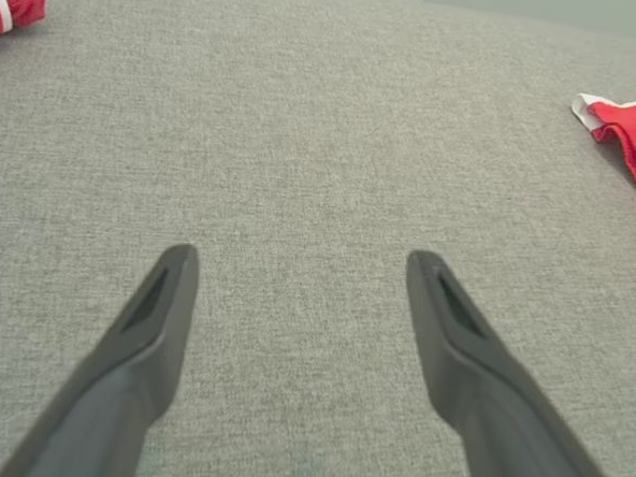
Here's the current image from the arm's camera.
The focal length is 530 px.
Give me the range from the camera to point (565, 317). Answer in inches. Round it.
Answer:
Estimated at 8 in.
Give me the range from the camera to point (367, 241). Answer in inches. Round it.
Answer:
Estimated at 8 in.
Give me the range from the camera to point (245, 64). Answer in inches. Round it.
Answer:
Estimated at 10 in.
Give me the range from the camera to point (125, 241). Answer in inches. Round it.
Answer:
Estimated at 7 in.
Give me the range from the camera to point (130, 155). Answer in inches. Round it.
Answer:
Estimated at 8 in.
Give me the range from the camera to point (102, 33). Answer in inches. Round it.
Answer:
Estimated at 10 in.
